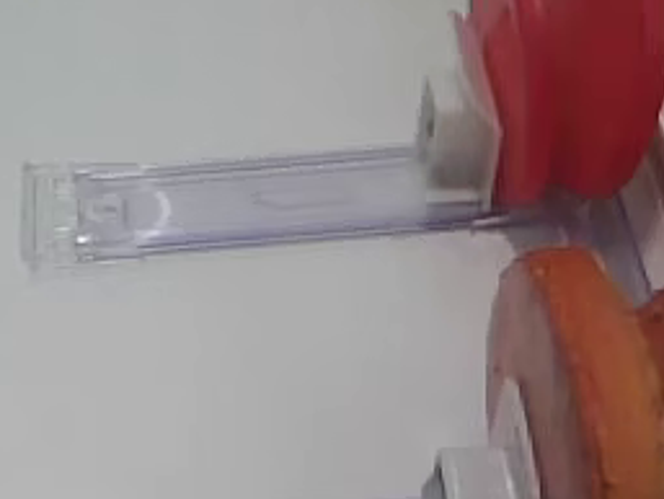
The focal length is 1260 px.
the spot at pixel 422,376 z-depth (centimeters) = 37
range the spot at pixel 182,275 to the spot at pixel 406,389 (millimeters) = 79
